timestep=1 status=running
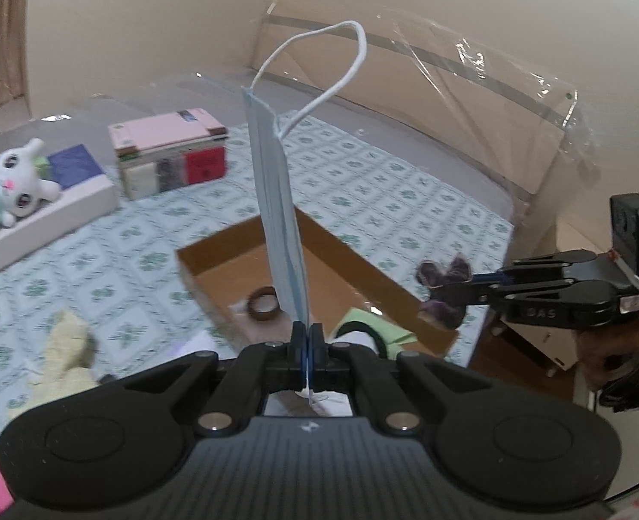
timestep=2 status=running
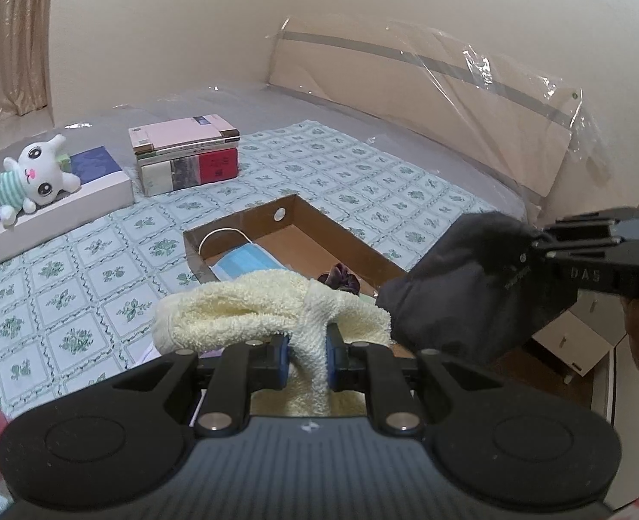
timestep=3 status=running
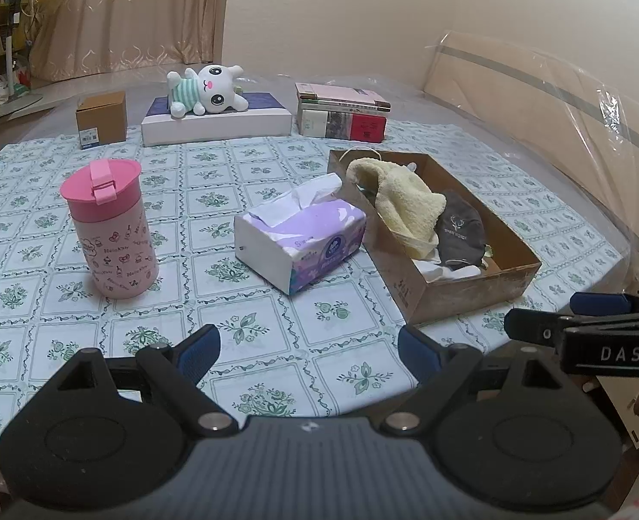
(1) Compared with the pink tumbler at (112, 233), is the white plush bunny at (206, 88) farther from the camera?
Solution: Yes.
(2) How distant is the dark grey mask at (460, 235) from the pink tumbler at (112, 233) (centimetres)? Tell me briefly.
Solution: roughly 42.0 cm
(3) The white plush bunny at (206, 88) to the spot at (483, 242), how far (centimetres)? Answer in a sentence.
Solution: I get 63.8 cm.
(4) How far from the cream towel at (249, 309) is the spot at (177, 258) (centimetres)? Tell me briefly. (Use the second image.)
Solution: approx 40.1 cm
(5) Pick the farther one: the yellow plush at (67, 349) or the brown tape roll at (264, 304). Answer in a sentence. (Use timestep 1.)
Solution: The brown tape roll is further.
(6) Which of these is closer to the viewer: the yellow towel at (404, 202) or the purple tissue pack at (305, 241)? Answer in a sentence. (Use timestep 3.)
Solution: The purple tissue pack sits closer.
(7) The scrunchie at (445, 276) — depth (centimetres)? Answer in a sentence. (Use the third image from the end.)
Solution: I'd say 26.3 cm.
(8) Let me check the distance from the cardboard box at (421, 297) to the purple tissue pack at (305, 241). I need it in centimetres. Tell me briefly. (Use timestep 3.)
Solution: ~13.6 cm
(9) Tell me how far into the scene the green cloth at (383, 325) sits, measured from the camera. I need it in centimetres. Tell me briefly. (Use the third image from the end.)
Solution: Roughly 44.5 cm.
